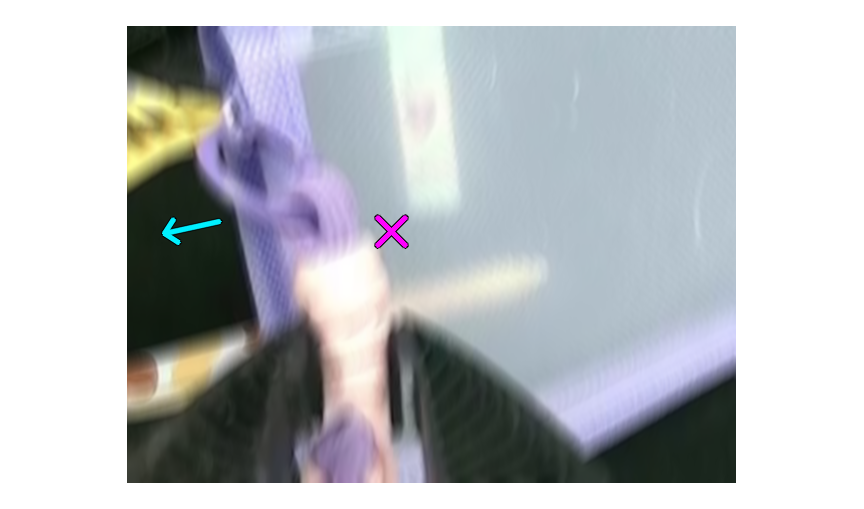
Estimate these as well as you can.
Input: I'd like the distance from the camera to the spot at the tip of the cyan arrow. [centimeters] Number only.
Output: 20.6
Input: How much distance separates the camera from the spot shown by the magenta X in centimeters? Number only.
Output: 20.1
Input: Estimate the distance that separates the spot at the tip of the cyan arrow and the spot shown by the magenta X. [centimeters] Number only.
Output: 6.2
